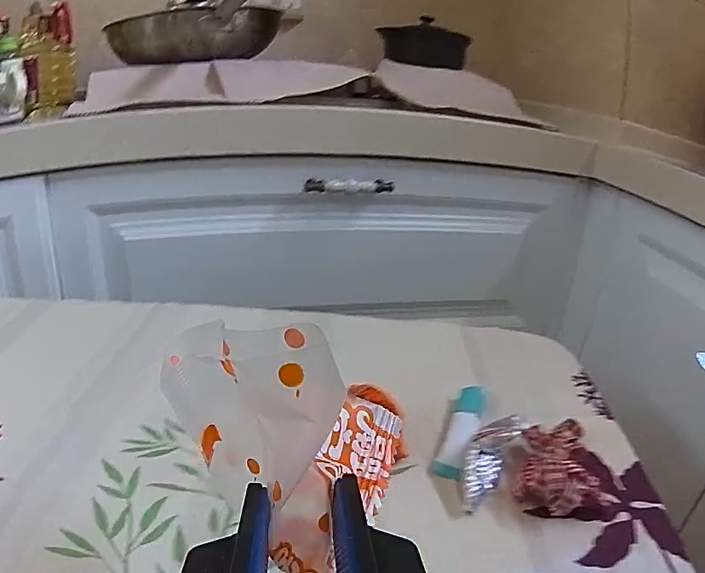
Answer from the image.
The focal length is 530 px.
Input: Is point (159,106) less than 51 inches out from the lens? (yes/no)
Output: yes
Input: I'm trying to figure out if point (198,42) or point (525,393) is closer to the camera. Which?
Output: point (525,393)
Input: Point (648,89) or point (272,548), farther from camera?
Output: point (648,89)
